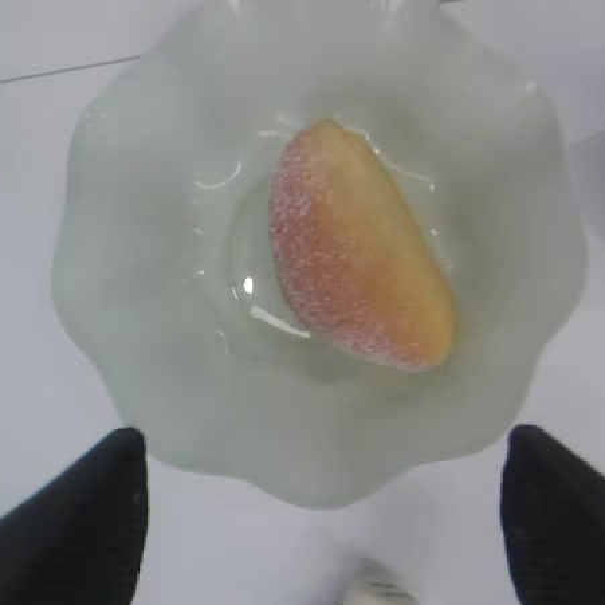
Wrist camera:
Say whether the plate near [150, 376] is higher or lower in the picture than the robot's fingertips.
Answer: Higher.
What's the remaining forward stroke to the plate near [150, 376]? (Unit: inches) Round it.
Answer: Approximately 6 in.
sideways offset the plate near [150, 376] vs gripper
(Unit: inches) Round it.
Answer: Left: 3 in.
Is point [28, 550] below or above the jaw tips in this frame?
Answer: Below.
